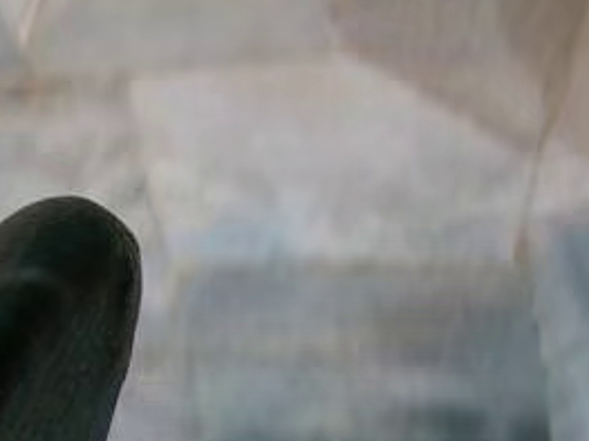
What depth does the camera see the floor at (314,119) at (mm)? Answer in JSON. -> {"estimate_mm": 676}
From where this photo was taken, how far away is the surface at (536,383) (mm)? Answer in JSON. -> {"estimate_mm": 644}
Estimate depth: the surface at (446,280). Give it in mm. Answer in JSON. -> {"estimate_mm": 658}
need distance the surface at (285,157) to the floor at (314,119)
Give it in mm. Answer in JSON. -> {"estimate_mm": 36}
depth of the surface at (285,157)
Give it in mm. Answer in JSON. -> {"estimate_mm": 686}
